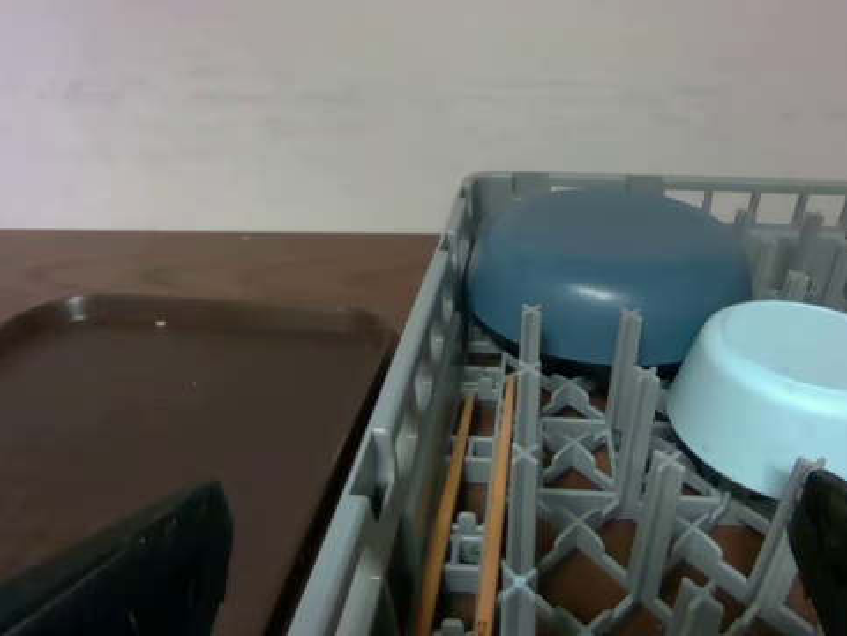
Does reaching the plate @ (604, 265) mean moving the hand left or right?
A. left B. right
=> B.
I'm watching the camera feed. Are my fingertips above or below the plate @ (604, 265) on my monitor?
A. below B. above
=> A.
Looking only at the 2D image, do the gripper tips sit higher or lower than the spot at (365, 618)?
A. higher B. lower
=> A.
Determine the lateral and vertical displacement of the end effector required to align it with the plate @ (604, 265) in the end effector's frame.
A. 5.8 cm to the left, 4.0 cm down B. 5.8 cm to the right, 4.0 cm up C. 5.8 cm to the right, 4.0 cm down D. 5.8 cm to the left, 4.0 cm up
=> C.
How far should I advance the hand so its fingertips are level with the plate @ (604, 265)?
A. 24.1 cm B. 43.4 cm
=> A.
